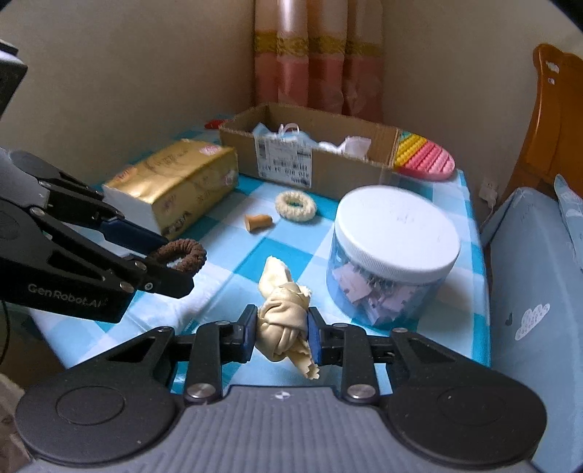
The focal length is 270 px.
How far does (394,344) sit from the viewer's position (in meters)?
0.081

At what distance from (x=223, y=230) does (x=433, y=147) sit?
46.3cm

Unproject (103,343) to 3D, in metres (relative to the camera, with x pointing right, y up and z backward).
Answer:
(-0.150, -0.077, -0.179)

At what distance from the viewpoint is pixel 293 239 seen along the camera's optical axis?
0.277 meters

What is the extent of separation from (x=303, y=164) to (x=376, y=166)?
0.089 m

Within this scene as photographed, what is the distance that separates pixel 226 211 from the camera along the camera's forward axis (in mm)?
309

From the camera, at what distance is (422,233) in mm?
178

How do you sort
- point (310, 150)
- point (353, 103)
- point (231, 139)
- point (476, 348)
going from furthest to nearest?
point (353, 103) > point (231, 139) > point (310, 150) > point (476, 348)

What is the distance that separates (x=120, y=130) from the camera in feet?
1.265

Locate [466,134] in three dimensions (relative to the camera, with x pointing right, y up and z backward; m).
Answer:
(0.777, 0.491, -0.883)

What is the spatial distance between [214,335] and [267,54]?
738 millimetres

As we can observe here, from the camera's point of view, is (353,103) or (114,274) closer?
(114,274)

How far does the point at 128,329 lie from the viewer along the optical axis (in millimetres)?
192

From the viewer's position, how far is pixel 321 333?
0.101 metres

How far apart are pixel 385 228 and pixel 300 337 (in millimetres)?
99

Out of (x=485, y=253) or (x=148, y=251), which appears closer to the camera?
(x=148, y=251)

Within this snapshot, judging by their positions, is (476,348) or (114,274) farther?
(476,348)

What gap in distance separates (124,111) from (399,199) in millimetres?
461

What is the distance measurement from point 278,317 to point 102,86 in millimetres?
458

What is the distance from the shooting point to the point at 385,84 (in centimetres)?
92.5

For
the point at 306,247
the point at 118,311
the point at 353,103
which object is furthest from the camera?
the point at 353,103

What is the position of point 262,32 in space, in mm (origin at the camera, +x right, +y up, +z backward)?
(-57, 572, -542)

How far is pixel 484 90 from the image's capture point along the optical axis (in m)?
0.718
